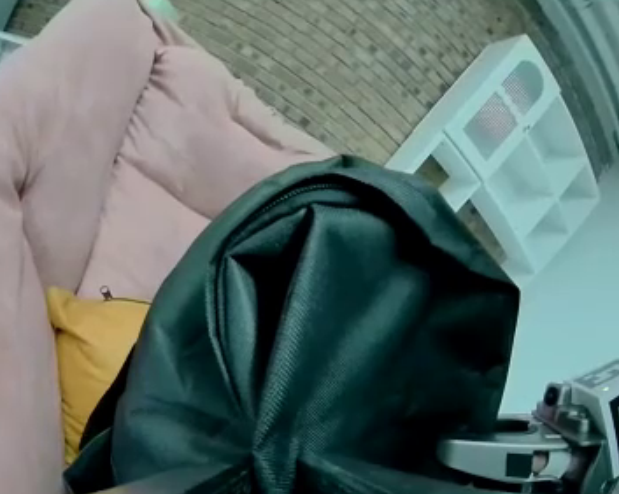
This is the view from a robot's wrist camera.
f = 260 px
Point [472, 473] sits 5 in from the camera.
Point [242, 107] sits 15 in from the camera.
Point [76, 368] sits 6 in from the camera.
Point [190, 225] sits 14 in from the camera.
Point [435, 118] sits 44 in from the camera.
Point [509, 435] sits 5 in from the camera.
The camera is separated from point [125, 193] by 11 in.
In the real scene, point [509, 435] and point [125, 193] are separated by 18 in, point to point.
